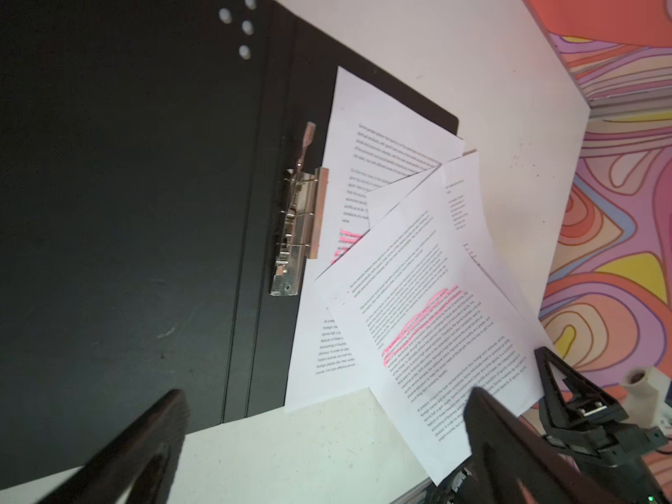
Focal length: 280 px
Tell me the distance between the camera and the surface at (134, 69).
Measured from the camera, the surface at (134, 69) is 15.5 cm away.
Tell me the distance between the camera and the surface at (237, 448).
Measured from the camera, the surface at (237, 448) is 24.9 cm away.
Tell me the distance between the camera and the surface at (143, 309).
Measured from the camera, the surface at (143, 309) is 18.1 cm away.
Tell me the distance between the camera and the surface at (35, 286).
Measured from the camera, the surface at (35, 286) is 14.6 cm away.
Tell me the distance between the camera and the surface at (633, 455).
Measured from the camera, the surface at (633, 455) is 29.7 cm away.
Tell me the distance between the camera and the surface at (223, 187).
Measured from the camera, the surface at (223, 187) is 19.9 cm away.
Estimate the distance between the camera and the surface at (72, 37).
In camera coordinates, the surface at (72, 37) has a depth of 13.7 cm.
